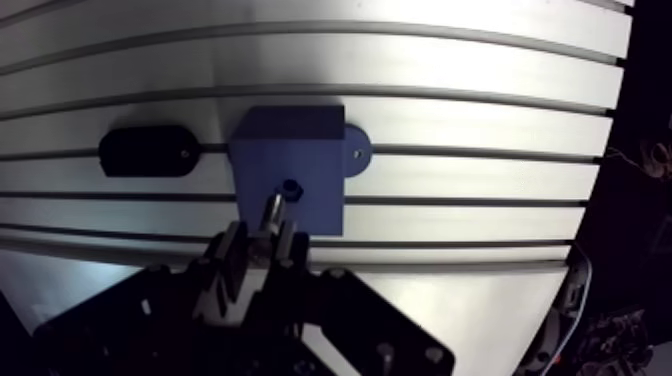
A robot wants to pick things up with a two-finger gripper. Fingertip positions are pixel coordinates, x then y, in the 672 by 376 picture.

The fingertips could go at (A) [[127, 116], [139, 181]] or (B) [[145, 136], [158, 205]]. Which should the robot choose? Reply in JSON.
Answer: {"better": "A", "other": "finger_hits_object"}

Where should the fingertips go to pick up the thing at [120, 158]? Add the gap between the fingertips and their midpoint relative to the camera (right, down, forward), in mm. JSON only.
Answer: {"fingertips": [[143, 117], [153, 179]], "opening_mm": 61, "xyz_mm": [-163, -44, 313]}

